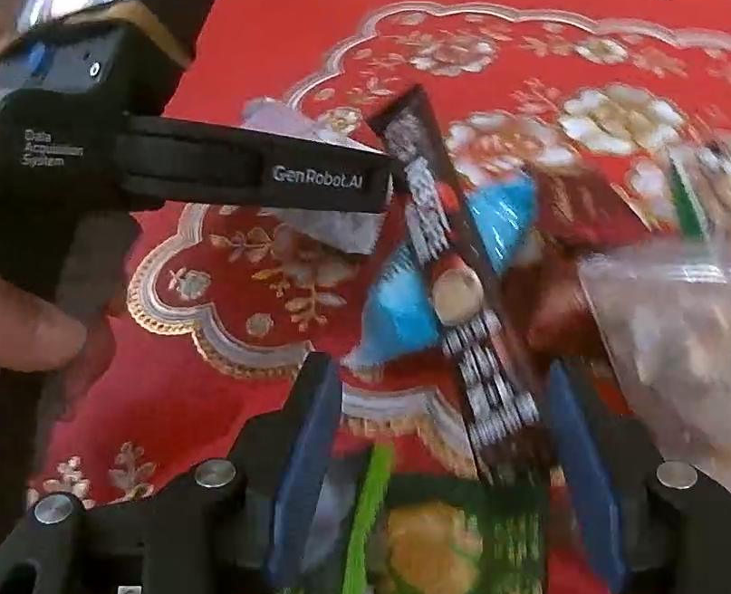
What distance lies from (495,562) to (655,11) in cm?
32.5

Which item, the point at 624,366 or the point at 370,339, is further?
the point at 370,339

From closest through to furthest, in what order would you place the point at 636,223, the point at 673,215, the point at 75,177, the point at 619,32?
1. the point at 75,177
2. the point at 636,223
3. the point at 673,215
4. the point at 619,32

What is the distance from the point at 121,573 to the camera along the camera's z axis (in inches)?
2.83

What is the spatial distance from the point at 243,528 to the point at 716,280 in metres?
0.128

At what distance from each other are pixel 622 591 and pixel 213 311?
19.5 cm

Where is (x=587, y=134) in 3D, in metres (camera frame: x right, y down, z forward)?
(0.101, -0.074, 0.233)

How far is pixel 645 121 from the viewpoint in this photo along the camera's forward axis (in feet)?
0.751

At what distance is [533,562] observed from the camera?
0.135 meters

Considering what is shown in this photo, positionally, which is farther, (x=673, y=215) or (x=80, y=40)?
(x=673, y=215)

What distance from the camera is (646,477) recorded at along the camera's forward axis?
7.6 cm

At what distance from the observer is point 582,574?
0.136 meters

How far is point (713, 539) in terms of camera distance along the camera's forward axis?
2.34 inches

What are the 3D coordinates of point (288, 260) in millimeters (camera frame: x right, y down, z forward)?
(-33, -15, 234)

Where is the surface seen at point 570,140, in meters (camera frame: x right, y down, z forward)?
(0.092, -0.070, 0.234)

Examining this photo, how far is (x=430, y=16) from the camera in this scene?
13.01 inches

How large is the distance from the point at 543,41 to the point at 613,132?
0.092 metres

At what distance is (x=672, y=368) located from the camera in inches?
4.79

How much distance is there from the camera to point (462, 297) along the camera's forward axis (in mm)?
155

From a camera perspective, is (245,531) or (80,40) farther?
(80,40)

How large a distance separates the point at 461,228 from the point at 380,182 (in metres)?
0.029

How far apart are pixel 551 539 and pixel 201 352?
0.147 m

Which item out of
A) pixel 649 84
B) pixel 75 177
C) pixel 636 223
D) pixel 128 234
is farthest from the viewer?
pixel 649 84
